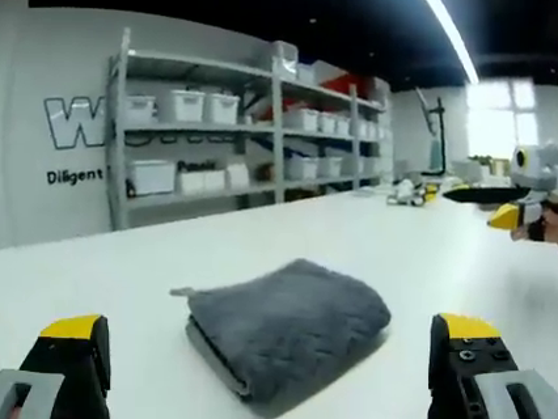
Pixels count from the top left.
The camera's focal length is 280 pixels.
Could you check if the spot at <430, 276> is closer to the camera than 80 cm?
(A) No
(B) Yes
(B) Yes
I'd like the distance from the camera to the spot at <384, 388>.
(A) 31.4 cm
(B) 20.7 cm
(B) 20.7 cm
camera to the spot at <208, 70> distance pls
(A) 225.1 cm
(B) 474.1 cm
(A) 225.1 cm
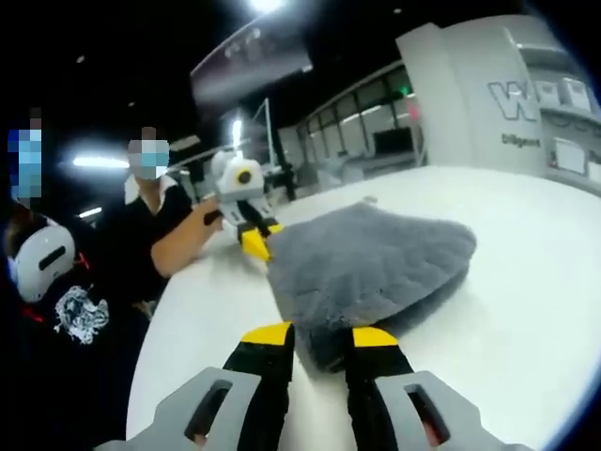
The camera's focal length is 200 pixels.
Could you check if the spot at <476, 201> is closer to the camera than 20 cm?
(A) Yes
(B) No
(B) No
I'd like the distance from the camera to the spot at <261, 180>.
(A) 32.2 cm
(B) 11.4 cm
(C) 22.8 cm
(D) 16.1 cm
(A) 32.2 cm
camera to the spot at <423, 197> distance pls
(A) 43.0 cm
(B) 84.2 cm
(A) 43.0 cm
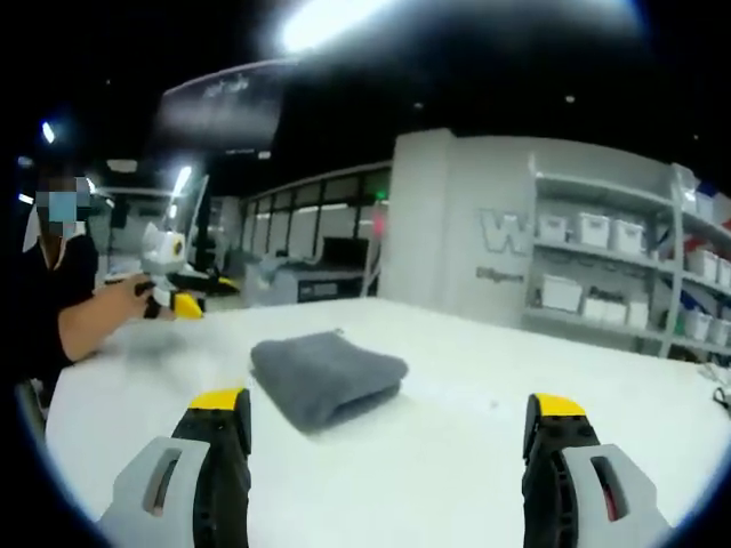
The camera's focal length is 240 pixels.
Could you check if the spot at <336, 79> is closer to the camera than 100 cm?
(A) No
(B) Yes
(A) No
I'd like the distance from the camera to the spot at <423, 281>.
(A) 275.8 cm
(B) 449.7 cm
(A) 275.8 cm
camera to the spot at <368, 344> distance pls
(A) 55.2 cm
(B) 33.9 cm
(A) 55.2 cm
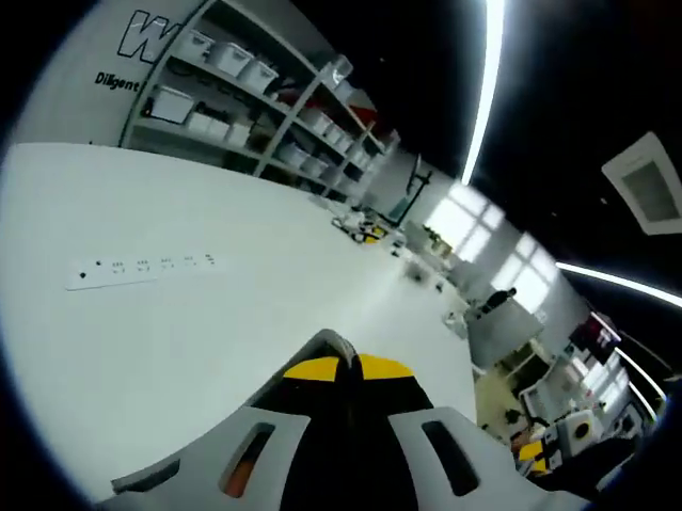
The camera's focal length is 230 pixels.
Could you check if the spot at <285, 123> is closer to the camera than 300 cm?
(A) Yes
(B) No
(A) Yes
I'd like the distance from the camera to the spot at <250, 427>.
(A) 5.3 cm
(B) 3.1 cm
(C) 9.1 cm
(A) 5.3 cm
camera to the spot at <252, 356> distance pls
(A) 37.8 cm
(B) 23.9 cm
(B) 23.9 cm
